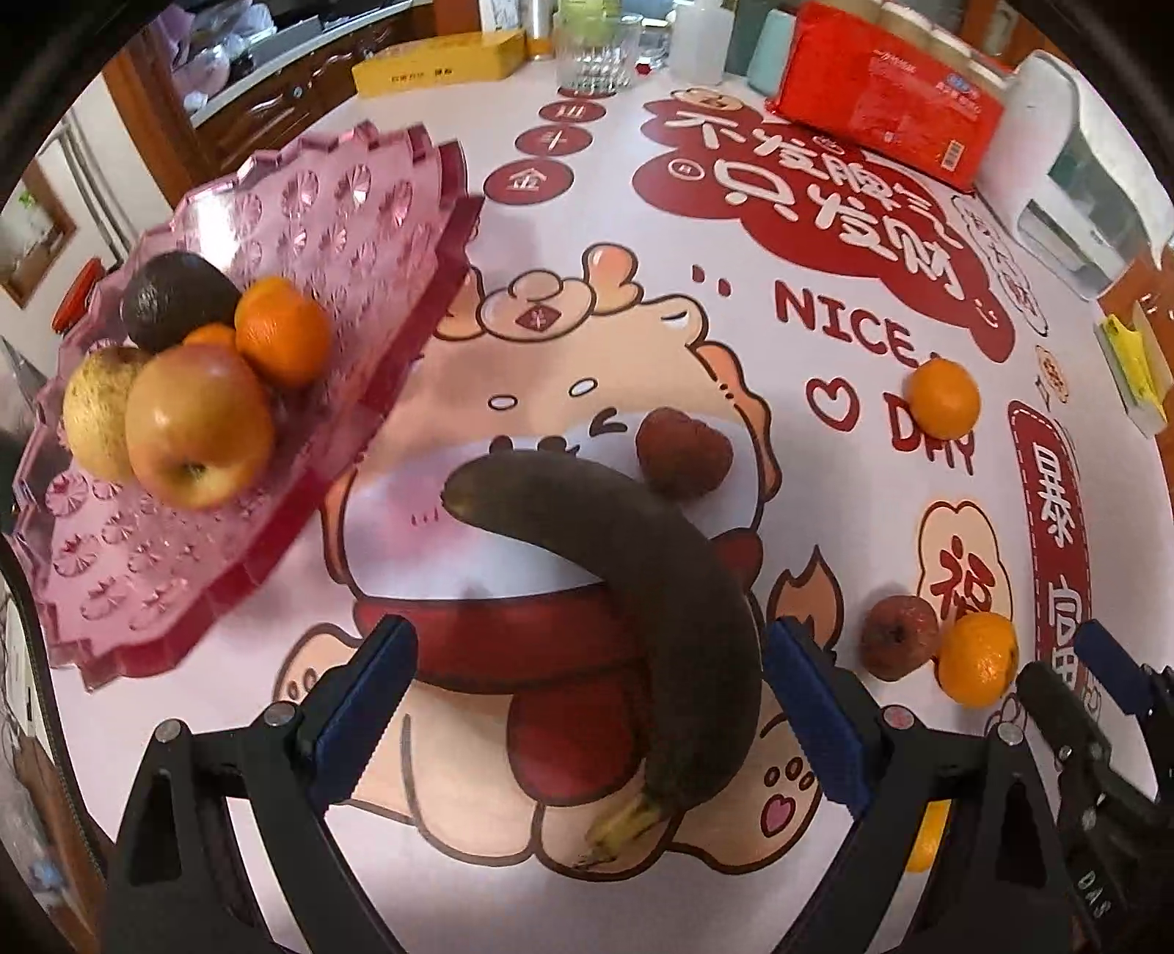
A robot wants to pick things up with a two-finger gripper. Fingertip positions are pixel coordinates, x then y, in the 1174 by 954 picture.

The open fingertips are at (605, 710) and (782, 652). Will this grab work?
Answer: Yes

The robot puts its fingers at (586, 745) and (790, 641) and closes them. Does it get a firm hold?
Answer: Yes

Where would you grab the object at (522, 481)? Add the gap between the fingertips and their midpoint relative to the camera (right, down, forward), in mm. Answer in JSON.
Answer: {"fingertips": [[600, 652], [752, 580]], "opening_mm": 56, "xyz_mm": [31, 38, 139]}

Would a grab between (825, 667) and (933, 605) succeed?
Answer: Yes

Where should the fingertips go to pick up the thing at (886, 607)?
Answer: [[883, 572], [886, 707]]

